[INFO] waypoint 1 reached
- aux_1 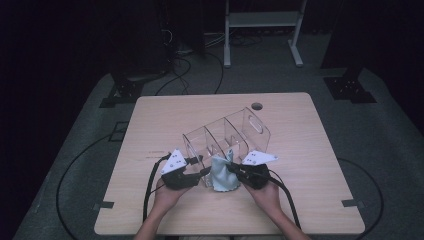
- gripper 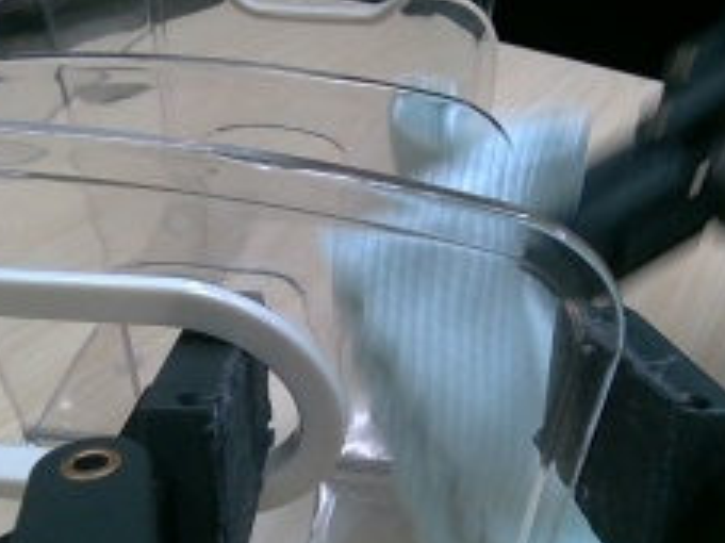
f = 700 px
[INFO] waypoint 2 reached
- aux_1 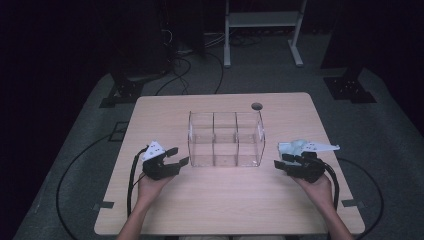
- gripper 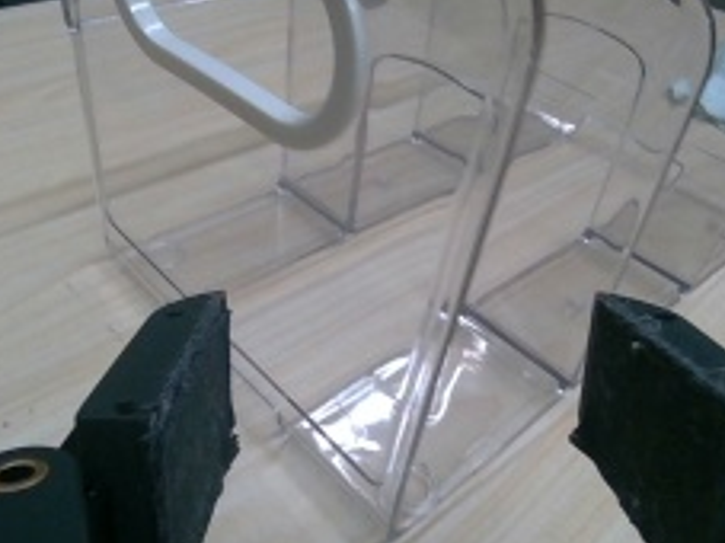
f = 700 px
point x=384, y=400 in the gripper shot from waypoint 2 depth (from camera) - 21cm
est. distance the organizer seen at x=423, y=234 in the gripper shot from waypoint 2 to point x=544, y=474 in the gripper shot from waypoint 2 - 11cm
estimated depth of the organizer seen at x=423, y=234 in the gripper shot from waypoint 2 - 28cm
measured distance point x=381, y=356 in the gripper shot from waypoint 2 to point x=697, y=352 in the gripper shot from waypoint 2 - 15cm
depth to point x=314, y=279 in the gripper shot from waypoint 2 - 25cm
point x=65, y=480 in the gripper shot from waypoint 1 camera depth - 6cm
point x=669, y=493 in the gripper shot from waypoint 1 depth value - 7cm
